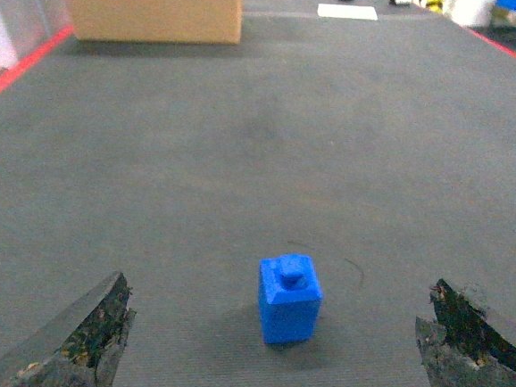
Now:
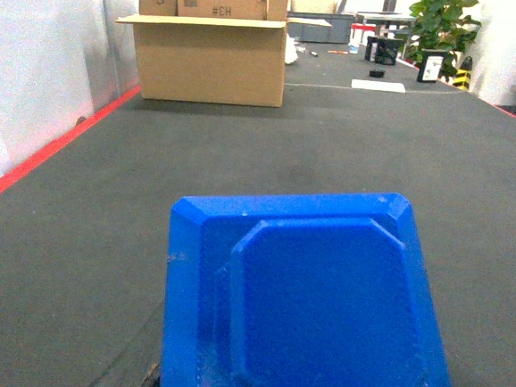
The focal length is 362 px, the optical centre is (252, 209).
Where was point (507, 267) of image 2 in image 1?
[485, 228]
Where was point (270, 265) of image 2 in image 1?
moved
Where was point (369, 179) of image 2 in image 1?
[337, 129]
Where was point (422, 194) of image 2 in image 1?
[395, 145]
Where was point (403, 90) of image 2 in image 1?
[374, 16]
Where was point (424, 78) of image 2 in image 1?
[397, 0]
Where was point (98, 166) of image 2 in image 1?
[22, 132]
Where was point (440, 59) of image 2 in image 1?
out of view
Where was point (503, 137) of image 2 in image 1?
[480, 69]
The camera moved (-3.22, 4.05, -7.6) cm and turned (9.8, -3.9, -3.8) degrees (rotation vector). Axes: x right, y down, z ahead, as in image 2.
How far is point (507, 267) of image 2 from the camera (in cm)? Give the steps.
Same point in image 1: (485, 228)
Lens distortion: small
Without the rotation = (485, 228) rotated by (-9.8, 3.9, 3.8) degrees = (525, 311)
Disparity in y = 311 − 267 = 44 px
Pixels from centre = 311 − 209 = 102 px
Depth = (focal length × move down − pixels from centre × move ahead) ÷ disparity = (362 × 4.05 − 102 × (-7.6)) ÷ 44 = (1466.1 − (-775.2)) ÷ 44 = 2241.3 ÷ 44 = 50.9 cm
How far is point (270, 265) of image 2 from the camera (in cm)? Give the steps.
Same point in image 1: it moved, so can't triangulate
Estimated depth ≈ 6.2 cm
